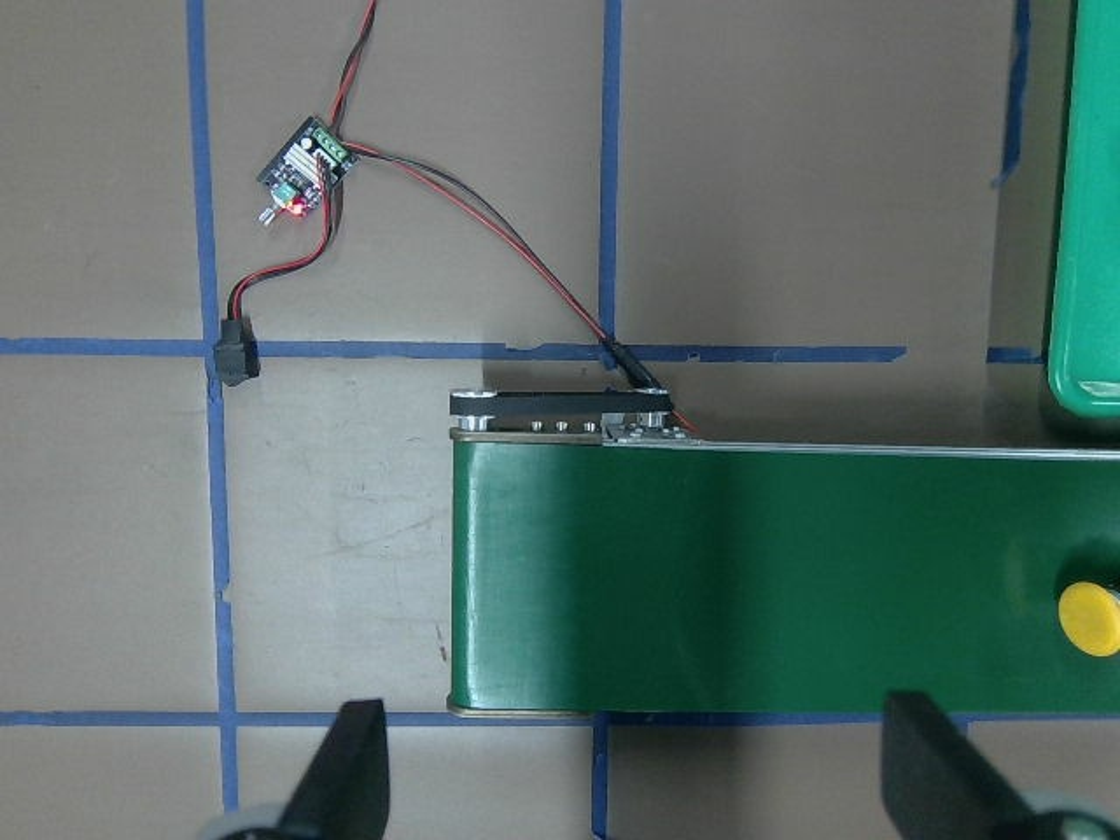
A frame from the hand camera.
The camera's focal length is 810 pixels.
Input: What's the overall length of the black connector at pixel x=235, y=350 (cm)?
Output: 3.8
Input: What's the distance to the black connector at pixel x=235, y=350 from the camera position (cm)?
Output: 47.4
